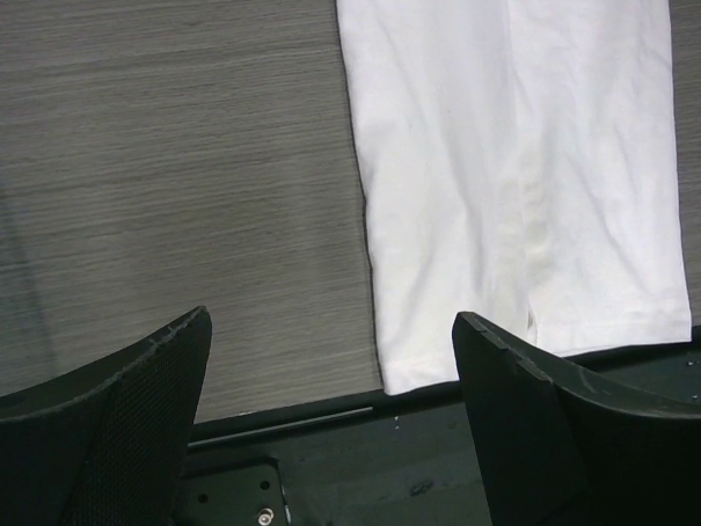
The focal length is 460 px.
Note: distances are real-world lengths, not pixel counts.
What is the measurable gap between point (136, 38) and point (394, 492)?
337mm

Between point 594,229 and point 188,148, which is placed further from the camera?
point 594,229

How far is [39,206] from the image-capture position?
267 mm

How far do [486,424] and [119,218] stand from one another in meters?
0.24

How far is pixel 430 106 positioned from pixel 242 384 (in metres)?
0.22

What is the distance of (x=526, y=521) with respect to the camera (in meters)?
0.10

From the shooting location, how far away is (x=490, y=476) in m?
0.12

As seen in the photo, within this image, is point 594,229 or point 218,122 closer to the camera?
point 218,122

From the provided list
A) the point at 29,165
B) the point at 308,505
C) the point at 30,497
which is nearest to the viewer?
the point at 30,497

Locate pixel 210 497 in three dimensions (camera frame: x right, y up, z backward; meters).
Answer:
(-0.093, -0.155, -0.296)

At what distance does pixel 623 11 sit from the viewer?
30.6 centimetres

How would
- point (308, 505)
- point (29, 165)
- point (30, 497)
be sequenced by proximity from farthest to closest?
1. point (308, 505)
2. point (29, 165)
3. point (30, 497)

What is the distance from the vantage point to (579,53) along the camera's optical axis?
0.30m

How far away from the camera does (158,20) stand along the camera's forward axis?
0.27 m

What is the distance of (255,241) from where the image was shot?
28.8 centimetres

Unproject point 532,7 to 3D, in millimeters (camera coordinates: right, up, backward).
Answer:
(119, 167, -296)

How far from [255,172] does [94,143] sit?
0.315 feet

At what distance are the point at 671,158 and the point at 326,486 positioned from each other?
0.34 metres

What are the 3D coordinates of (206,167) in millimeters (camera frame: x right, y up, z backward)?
(-89, 59, -279)

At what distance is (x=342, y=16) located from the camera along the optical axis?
280mm

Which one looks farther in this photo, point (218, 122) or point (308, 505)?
point (308, 505)

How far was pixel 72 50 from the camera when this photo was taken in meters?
0.26

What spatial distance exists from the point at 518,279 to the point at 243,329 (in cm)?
18.9
